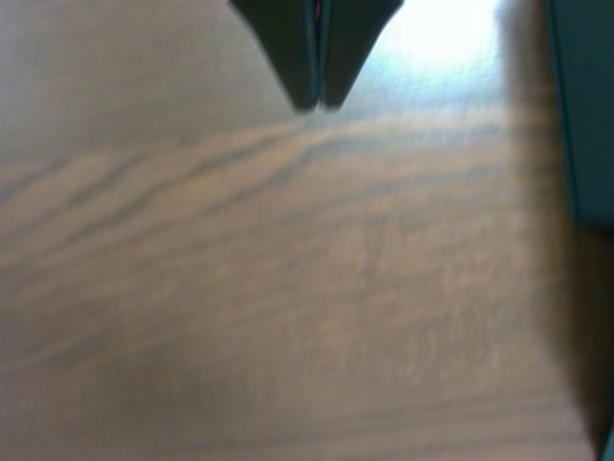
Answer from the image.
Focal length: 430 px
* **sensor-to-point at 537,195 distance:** 27.2 centimetres
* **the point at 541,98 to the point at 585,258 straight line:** 10.9 centimetres
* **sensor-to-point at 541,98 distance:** 27.1 centimetres
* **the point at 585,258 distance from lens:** 27.3 centimetres
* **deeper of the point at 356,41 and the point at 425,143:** the point at 425,143
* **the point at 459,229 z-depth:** 27.1 centimetres
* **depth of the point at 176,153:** 26.5 centimetres
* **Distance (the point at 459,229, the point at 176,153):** 18.3 centimetres
